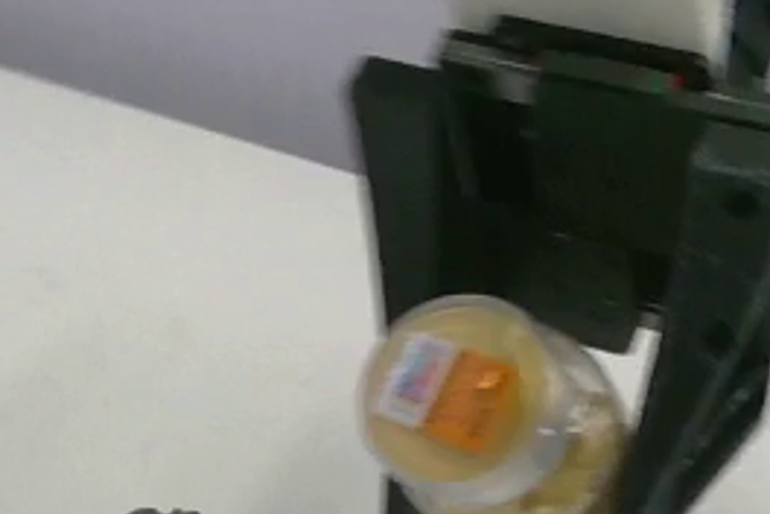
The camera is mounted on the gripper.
**Can you tell how far the orange sticker is from the camera?**
roughly 21.5 centimetres

**how wide would u say the orange sticker is**
roughly 1.5 centimetres

